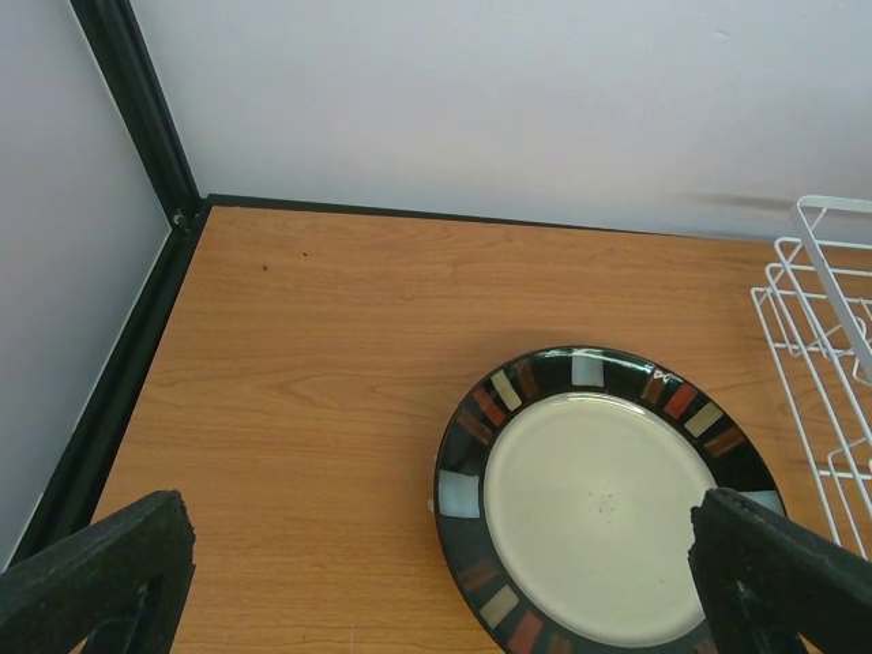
**Question:** Along the gripper's pointing direction, how far is the fingertip plane from the rack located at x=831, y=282? Roughly is fine.
**Answer:** ~30 centimeters

**Question:** Left or right of the gripper: the rack?
**Answer:** right

